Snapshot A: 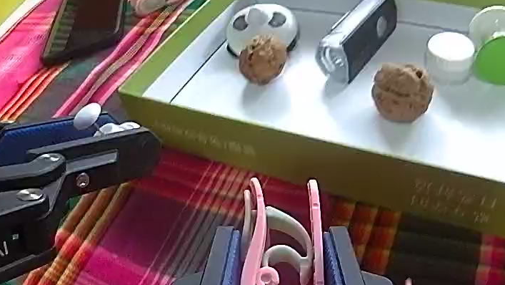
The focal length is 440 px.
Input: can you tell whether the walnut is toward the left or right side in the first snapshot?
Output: right
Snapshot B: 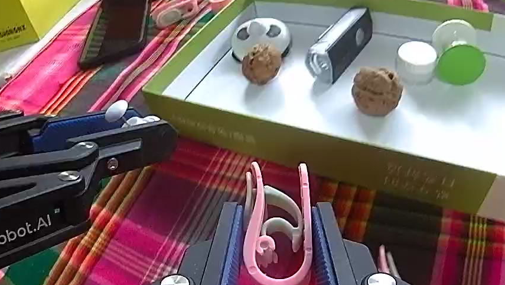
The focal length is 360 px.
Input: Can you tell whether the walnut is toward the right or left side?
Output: right
